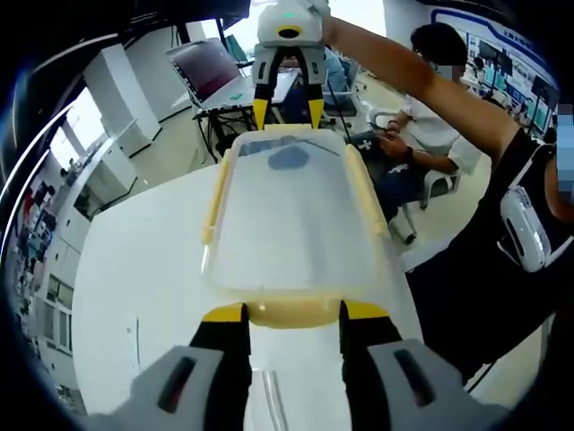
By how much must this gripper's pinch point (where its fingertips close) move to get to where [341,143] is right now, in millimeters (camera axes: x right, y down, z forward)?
(65, -140, 99)

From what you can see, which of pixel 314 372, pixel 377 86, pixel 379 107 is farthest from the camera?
pixel 377 86

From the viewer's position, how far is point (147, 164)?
7.665ft

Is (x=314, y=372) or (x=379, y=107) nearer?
(x=314, y=372)

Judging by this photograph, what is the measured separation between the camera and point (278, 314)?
109 mm

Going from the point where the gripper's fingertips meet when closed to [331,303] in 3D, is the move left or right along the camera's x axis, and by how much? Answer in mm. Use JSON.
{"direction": "right", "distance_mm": 28}

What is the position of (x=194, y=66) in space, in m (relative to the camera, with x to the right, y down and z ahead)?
(-0.300, -0.452, 0.390)

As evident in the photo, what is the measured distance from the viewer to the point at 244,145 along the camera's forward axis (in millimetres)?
226

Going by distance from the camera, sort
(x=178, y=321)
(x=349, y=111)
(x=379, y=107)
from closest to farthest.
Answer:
(x=178, y=321), (x=349, y=111), (x=379, y=107)

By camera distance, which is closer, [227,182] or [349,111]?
[227,182]

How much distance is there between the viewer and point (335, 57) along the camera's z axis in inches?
40.45

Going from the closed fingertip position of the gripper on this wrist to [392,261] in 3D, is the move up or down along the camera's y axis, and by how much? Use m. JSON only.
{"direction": "down", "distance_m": 0.032}

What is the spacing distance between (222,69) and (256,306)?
749 mm

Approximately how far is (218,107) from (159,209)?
34.5 centimetres

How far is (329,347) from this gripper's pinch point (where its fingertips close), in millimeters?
190

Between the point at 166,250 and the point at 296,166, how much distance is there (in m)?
0.371

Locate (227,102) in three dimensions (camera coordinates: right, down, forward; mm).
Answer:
(-184, -317, 451)

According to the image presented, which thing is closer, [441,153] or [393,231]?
[441,153]

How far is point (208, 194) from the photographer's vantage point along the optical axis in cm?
45.8

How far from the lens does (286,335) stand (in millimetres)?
250

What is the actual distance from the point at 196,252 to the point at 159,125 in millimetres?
4413

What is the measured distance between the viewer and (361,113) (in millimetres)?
1226

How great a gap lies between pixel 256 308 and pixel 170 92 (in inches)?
196.06

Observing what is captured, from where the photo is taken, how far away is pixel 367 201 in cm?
17.3

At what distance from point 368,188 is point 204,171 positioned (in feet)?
1.615

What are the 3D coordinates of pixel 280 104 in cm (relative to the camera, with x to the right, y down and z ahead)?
(-3.0, -28.2, 43.0)

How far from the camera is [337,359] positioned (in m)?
0.214
